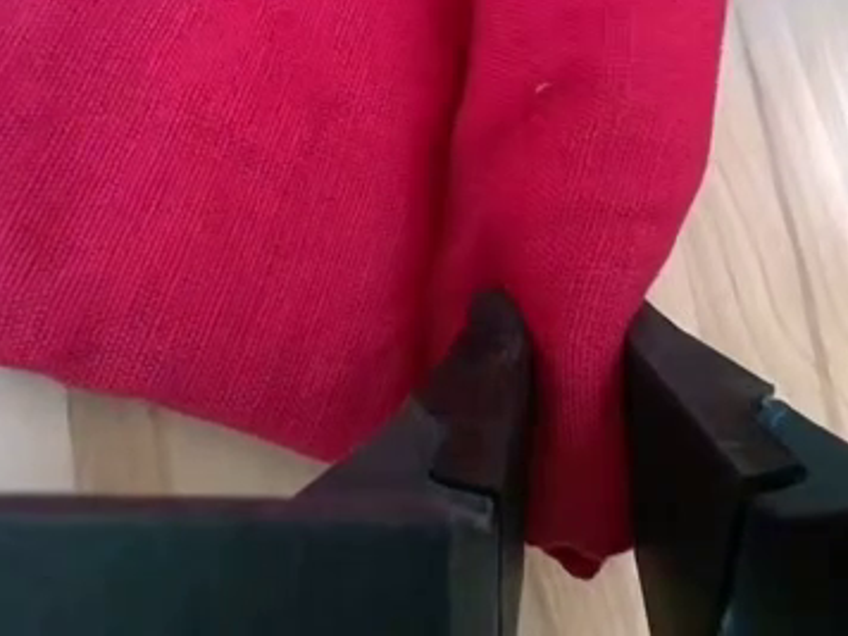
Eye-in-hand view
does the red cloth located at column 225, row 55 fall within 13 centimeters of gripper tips Yes.
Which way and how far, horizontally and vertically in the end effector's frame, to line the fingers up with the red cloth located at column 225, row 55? Left by 4.5 centimeters; up by 4.0 centimeters.
